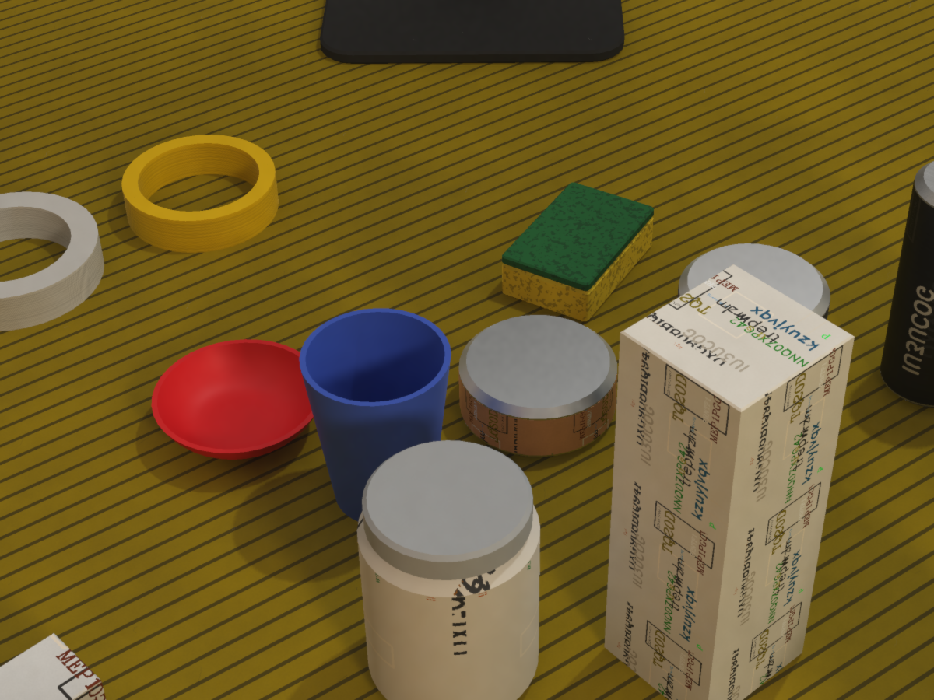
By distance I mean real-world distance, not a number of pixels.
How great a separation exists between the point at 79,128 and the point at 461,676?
572 mm

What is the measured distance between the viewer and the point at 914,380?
91.6cm

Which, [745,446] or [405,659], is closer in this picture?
[745,446]

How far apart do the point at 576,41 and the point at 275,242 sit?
0.298 metres

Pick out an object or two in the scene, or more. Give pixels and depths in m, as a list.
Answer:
- sponge [577, 251]: 0.993 m
- bowl [233, 399]: 0.938 m

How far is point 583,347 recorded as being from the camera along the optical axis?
0.918 meters

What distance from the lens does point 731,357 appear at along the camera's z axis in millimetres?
665

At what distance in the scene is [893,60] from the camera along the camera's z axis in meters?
1.208

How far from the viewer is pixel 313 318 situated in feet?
3.272

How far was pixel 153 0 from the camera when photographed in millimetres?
1296

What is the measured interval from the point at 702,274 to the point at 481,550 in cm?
21.4

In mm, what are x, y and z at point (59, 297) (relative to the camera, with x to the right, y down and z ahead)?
(-238, -31, 996)

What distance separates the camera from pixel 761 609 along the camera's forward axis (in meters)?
0.742

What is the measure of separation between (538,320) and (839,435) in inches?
6.83

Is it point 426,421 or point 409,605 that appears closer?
point 409,605

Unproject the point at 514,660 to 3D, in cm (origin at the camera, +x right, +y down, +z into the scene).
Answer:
(2.1, 13.8, 75.5)

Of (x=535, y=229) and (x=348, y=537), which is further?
(x=535, y=229)

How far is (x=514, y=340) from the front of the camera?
924mm
